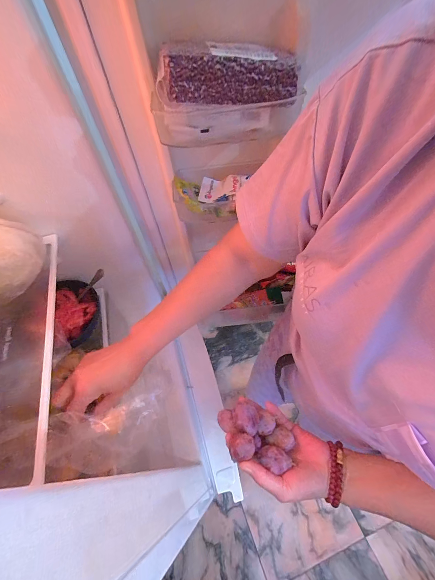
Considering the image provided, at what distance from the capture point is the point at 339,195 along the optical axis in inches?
8.24

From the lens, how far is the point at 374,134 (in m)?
0.180

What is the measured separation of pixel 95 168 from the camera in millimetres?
416

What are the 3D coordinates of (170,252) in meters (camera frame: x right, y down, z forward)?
(-0.111, -0.088, 0.595)

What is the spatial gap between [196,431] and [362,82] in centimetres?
66.7

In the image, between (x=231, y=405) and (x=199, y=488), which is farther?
(x=231, y=405)

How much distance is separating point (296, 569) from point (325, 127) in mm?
1349

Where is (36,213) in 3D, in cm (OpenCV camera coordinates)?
(-30.6, -12.9, 42.7)

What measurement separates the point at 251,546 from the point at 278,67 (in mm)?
1394

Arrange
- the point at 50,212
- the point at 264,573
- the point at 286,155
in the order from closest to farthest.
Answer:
the point at 286,155, the point at 50,212, the point at 264,573

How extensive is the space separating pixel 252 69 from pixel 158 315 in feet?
1.036

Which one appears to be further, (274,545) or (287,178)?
(274,545)

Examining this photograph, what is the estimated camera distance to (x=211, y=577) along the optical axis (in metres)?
0.895

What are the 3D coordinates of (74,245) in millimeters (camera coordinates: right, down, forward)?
(-284, -88, 502)

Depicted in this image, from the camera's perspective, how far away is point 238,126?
300mm

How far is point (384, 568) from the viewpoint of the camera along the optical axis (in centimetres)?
91.4

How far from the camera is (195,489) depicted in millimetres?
506

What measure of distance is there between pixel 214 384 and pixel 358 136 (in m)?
0.650

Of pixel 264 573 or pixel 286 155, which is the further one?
pixel 264 573

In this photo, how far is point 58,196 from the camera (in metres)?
0.423

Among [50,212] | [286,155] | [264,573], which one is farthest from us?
[264,573]

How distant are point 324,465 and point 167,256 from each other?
19.09 inches

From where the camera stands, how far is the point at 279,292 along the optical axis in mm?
589
